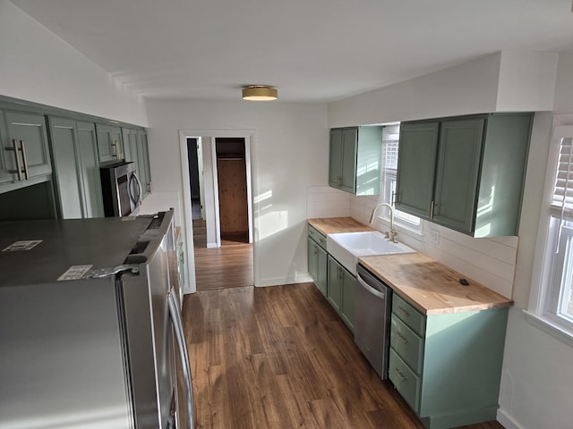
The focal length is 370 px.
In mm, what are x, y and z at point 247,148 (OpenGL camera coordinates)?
(-718, 1214, -6816)

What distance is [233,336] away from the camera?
12.5 ft

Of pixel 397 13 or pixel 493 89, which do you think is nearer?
pixel 397 13

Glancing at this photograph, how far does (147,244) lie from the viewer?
3.51 ft

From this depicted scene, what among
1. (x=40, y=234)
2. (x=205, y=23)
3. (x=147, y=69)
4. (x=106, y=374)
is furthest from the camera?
(x=147, y=69)

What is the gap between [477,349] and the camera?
2518mm

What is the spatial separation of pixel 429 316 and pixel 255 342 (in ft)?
6.24

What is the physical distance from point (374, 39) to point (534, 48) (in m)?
0.94

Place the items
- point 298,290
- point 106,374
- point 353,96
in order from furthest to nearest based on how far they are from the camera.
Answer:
point 298,290, point 353,96, point 106,374

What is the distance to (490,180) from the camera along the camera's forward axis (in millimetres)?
2270

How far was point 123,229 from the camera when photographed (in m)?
1.27

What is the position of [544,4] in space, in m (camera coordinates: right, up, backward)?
(0.90, 0.73, -1.29)

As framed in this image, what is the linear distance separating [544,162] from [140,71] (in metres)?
2.61

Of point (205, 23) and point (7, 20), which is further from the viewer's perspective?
point (205, 23)

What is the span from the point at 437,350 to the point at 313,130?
3158mm

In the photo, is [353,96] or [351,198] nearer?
[353,96]

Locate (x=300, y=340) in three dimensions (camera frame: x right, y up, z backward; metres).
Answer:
(0.14, -1.27, -3.71)

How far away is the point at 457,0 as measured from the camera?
1.25 meters

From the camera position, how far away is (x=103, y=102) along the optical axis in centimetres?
240

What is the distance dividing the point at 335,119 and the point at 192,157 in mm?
7184

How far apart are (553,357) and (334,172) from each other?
306 cm

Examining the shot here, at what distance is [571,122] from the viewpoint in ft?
6.57

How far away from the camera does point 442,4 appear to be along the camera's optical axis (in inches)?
50.7
